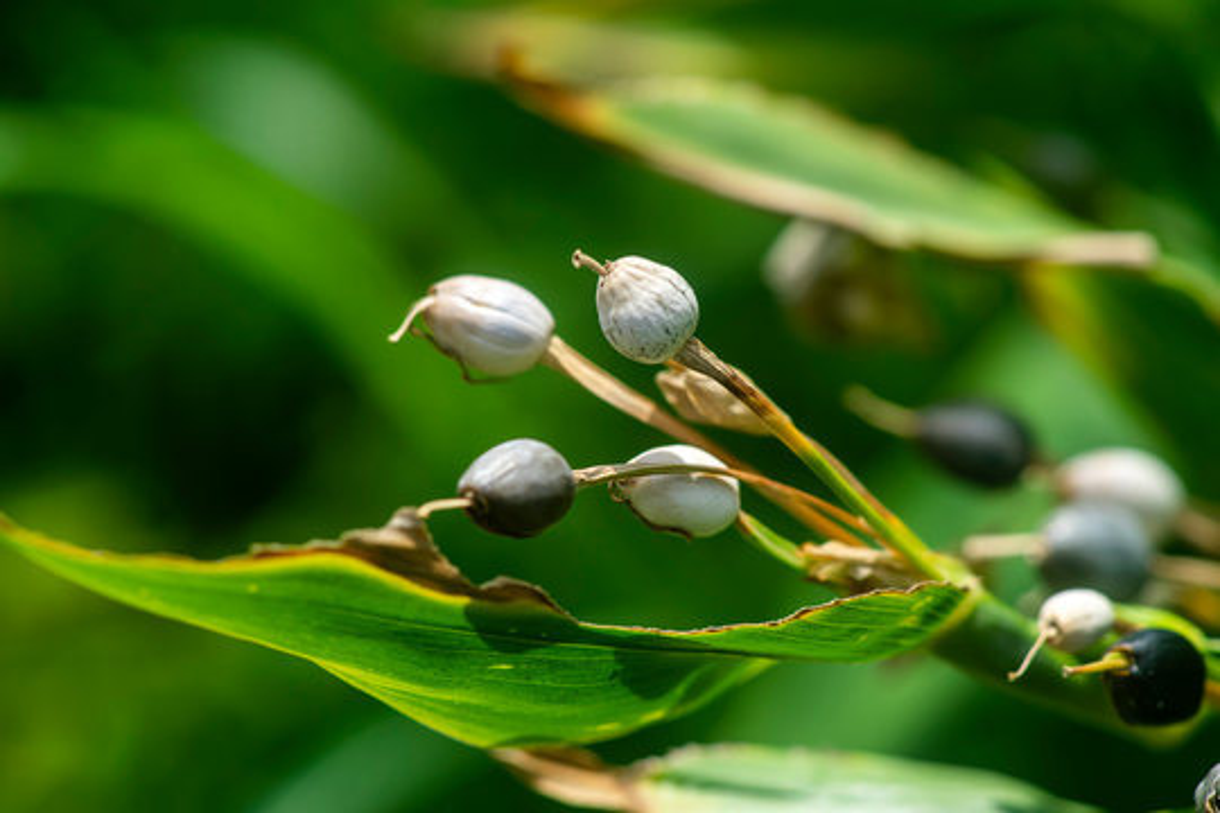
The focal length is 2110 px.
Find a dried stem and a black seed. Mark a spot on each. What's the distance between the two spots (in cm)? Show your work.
Dried stem: at (663, 421), depth: about 14.5 cm
Black seed: at (518, 488), depth: about 13.4 cm
Offset across the image: about 1.0 cm
Depth offset = 14.5 - 13.4 = 1.1 cm
Distance = sqrt(offset across the image^2 + depth offset^2) = sqrt(1.0^2 + 1.1^2) = 1.5 cm
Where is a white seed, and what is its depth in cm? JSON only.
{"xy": [486, 324], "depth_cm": 13.9}
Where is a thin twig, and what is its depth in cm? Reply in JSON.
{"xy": [753, 479], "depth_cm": 13.8}
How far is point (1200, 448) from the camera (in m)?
0.212
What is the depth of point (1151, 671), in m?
0.141
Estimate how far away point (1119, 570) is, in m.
0.162
